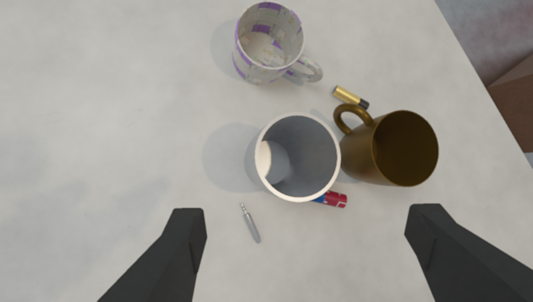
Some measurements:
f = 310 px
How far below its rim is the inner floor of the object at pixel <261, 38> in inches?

~2.5 inches

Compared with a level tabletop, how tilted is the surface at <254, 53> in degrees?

~0°

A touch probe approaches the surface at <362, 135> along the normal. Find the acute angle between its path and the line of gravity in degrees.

~89°

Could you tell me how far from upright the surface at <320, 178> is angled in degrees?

~1°

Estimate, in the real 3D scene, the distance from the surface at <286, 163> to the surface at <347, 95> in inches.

~4.6 inches

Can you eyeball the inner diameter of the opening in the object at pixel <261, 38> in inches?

~2.8 inches

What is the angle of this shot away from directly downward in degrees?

~14°

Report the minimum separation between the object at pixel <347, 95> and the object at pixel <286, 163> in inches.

~3.6 inches

